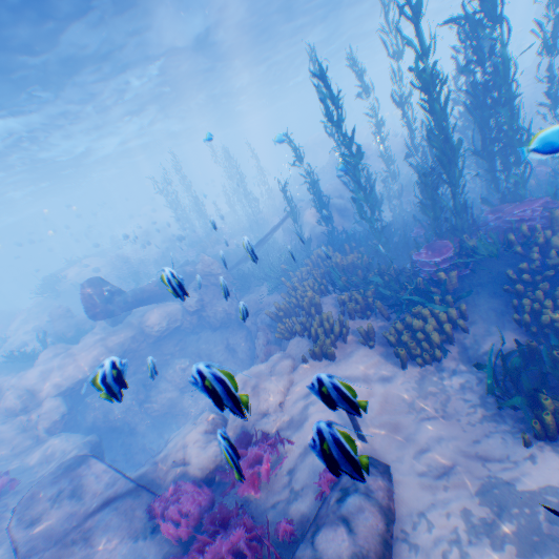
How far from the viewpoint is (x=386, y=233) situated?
1301 cm

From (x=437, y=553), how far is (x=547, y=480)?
185 centimetres

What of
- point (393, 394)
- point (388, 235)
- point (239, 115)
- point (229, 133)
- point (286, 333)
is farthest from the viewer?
point (229, 133)

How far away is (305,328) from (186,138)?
1977 inches

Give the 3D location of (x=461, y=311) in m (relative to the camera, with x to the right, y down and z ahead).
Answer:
(4.04, 0.71, 7.40)

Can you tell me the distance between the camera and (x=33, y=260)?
160 ft

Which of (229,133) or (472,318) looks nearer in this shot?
(472,318)

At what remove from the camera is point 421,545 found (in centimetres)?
442

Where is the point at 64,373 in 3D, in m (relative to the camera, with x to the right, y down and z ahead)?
(-9.39, 4.11, 14.79)

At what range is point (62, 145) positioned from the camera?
28655mm

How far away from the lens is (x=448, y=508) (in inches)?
185

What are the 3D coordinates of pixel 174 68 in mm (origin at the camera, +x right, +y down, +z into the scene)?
(-6927, -13980, 22425)

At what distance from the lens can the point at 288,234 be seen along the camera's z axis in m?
21.0

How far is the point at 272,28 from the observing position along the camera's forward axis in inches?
896

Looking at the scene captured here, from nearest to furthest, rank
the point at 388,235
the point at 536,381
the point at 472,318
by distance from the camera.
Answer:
the point at 536,381
the point at 472,318
the point at 388,235

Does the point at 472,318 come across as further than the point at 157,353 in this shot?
No

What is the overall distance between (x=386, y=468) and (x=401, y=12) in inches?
377

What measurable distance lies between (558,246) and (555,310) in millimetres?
1898

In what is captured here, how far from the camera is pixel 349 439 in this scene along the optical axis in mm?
2423

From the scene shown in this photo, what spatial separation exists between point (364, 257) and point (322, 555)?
28.6ft

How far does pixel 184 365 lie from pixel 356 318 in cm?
1001

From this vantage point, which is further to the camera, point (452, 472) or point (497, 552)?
point (452, 472)

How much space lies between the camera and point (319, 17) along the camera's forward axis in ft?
80.0
